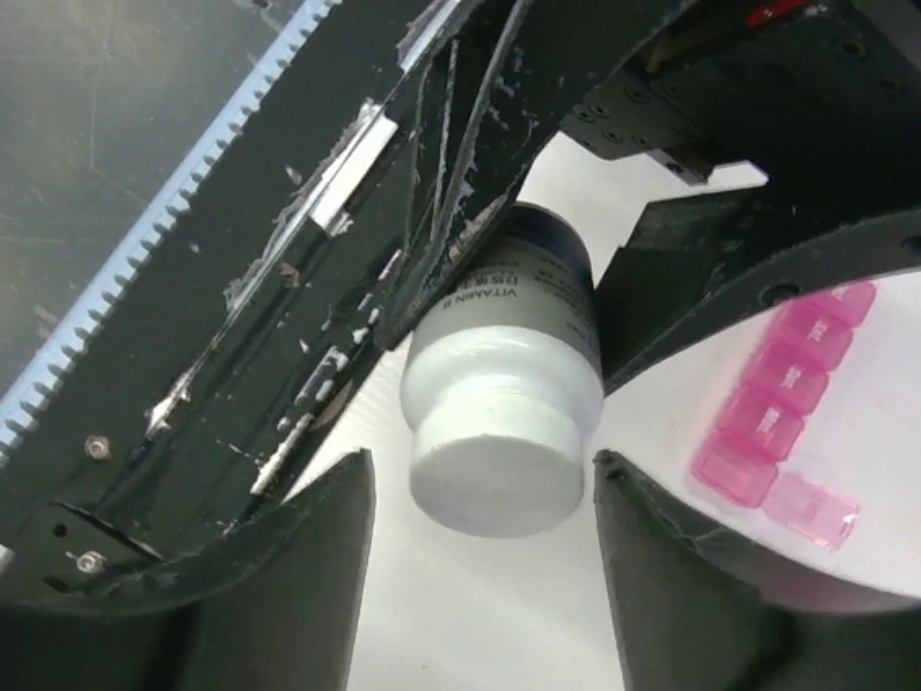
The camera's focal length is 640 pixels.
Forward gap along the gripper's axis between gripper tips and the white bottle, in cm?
0.9 cm
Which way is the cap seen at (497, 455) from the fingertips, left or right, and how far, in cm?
Right 0.3 cm
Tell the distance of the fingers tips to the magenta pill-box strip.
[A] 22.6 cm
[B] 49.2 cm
A
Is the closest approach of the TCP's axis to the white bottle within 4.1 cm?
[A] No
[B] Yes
B
